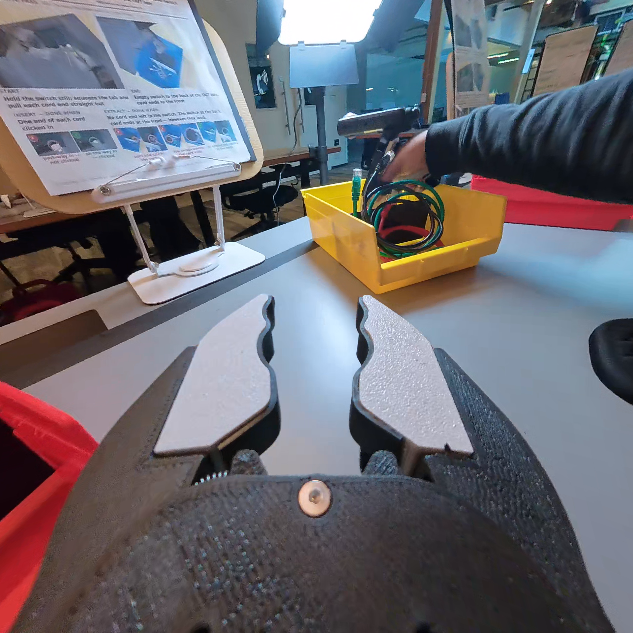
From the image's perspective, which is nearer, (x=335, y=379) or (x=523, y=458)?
(x=523, y=458)

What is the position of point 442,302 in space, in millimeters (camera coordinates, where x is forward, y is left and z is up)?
(356, -170, 19)

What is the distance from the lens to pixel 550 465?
18.7cm

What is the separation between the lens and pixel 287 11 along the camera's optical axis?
518mm

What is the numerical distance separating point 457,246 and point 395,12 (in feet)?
1.842

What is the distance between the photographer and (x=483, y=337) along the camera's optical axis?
29.6 centimetres

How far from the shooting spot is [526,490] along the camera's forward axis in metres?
0.055

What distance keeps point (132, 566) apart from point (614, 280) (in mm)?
549

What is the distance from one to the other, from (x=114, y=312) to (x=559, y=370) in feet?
1.858

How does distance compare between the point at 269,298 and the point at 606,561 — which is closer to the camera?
the point at 269,298

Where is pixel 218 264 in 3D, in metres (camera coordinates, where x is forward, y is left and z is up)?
(0.510, 0.188, 0.100)

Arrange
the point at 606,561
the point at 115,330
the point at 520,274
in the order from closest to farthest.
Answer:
1. the point at 606,561
2. the point at 115,330
3. the point at 520,274

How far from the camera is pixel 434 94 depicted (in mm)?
4369

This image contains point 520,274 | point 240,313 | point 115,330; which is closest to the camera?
point 240,313

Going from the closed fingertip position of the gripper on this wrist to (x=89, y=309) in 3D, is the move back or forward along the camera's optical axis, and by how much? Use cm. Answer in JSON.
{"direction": "forward", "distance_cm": 27.5}

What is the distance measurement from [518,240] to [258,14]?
624 millimetres

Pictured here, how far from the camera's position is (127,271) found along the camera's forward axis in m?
2.034

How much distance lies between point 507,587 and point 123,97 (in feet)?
1.773

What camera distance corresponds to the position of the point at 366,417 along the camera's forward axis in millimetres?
69

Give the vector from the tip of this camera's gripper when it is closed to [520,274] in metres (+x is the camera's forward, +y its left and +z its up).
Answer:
(0.250, -0.303, 0.053)

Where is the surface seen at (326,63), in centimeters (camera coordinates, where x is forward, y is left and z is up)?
(62.3, -2.4, 59.3)

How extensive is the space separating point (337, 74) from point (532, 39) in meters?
7.382

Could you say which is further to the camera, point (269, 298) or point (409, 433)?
point (269, 298)

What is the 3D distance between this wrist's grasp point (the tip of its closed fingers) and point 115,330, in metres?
0.359

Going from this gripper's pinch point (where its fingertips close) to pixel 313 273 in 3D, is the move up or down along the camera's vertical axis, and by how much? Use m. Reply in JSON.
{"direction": "up", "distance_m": 0.065}

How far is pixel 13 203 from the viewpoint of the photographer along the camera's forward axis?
4.626 feet

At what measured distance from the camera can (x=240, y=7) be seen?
3796 mm
